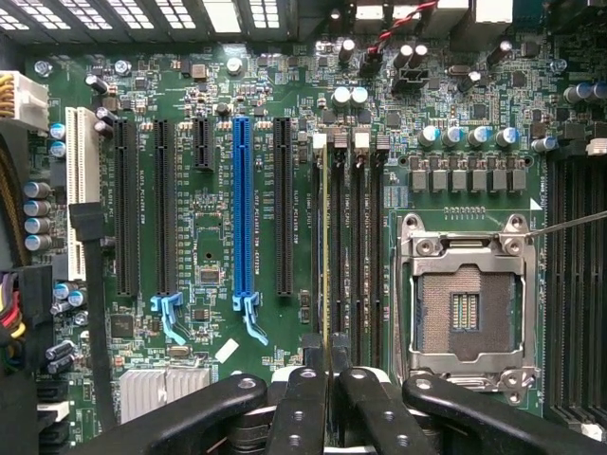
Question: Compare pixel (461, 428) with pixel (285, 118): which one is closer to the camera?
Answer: pixel (461, 428)

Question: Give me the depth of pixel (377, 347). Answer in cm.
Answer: about 19.7 cm

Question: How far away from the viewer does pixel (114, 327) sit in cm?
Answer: about 19.8 cm

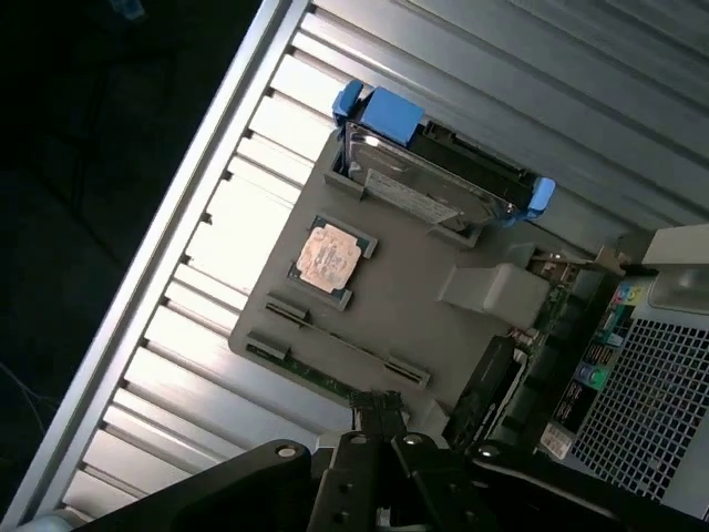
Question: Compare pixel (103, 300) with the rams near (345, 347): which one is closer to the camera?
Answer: the rams near (345, 347)

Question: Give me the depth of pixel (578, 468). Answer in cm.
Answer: about 30.2 cm

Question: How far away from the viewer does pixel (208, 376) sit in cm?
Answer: about 37.2 cm

